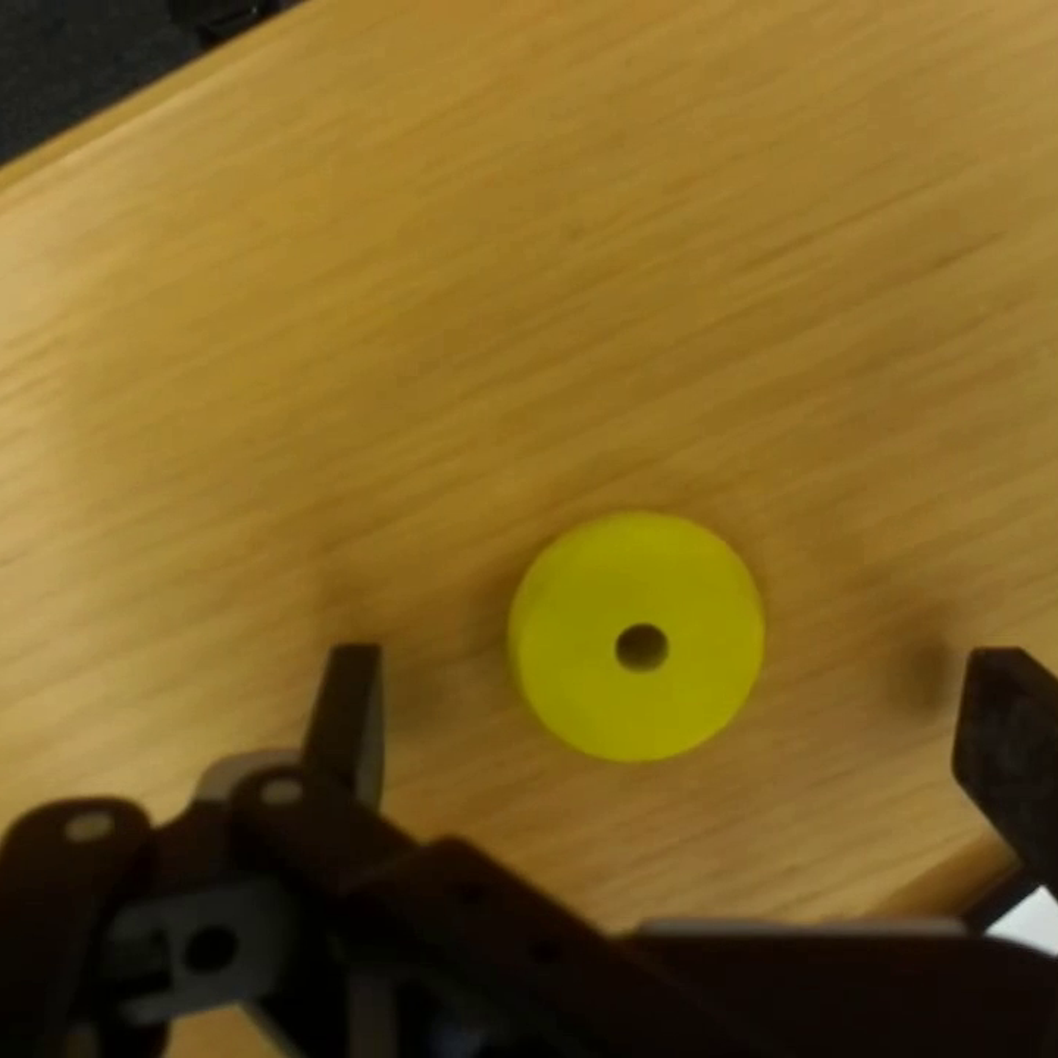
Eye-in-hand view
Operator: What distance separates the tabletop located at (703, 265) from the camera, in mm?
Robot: 148 mm
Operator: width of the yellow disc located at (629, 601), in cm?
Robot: 4 cm
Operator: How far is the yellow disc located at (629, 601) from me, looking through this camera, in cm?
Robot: 15 cm
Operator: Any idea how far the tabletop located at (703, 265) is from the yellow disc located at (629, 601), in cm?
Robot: 5 cm
